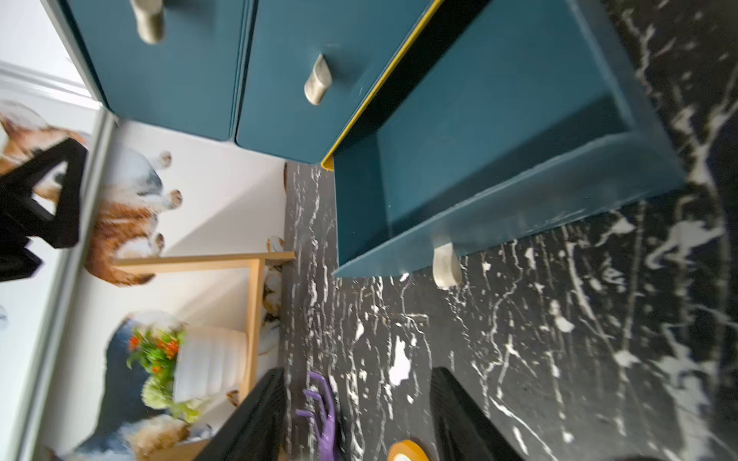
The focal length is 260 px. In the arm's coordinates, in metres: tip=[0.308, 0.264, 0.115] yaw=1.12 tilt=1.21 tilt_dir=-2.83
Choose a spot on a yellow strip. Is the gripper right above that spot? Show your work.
Yellow strip: pixel (326, 162)
Going straight down, the gripper lands at: (523, 360)
Offset right in the picture ≈ -0.113 m
Offset up in the picture ≈ 0.150 m
Picture right, in the arm's axes = (cos(yaw), sin(yaw)) = (cos(1.12), sin(1.12)) = (0.436, 0.900)
Picture up, in the arm's axes = (-sin(yaw), cos(yaw)) = (-0.900, 0.436)
Move = offset right × picture right + offset up × picture up = -0.113 × (0.436, 0.900) + 0.150 × (-0.900, 0.436) = (-0.184, -0.036) m
Target = tip + move = (0.308, 0.264) + (-0.184, -0.036) = (0.124, 0.228) m
Distance to move = √((-0.184)² + (-0.036)²) = 0.187 m
Lined up (within 0.02 m)? 0.187 ≥ 0.02, so no
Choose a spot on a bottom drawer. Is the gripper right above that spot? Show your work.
Bottom drawer: pixel (524, 140)
Going straight down, the gripper lands at: (523, 360)
Offset right in the picture ≈ 0.024 m
Offset up in the picture ≈ 0.114 m
Picture right, in the arm's axes = (cos(yaw), sin(yaw)) = (cos(1.12), sin(1.12)) = (0.436, 0.900)
Picture up, in the arm's axes = (-sin(yaw), cos(yaw)) = (-0.900, 0.436)
Move = offset right × picture right + offset up × picture up = 0.024 × (0.436, 0.900) + 0.114 × (-0.900, 0.436) = (-0.092, 0.071) m
Target = tip + move = (0.308, 0.264) + (-0.092, 0.071) = (0.216, 0.335) m
Distance to move = √((-0.092)² + 0.071²) = 0.116 m
Lined up (within 0.02 m)? 0.116 ≥ 0.02, so no
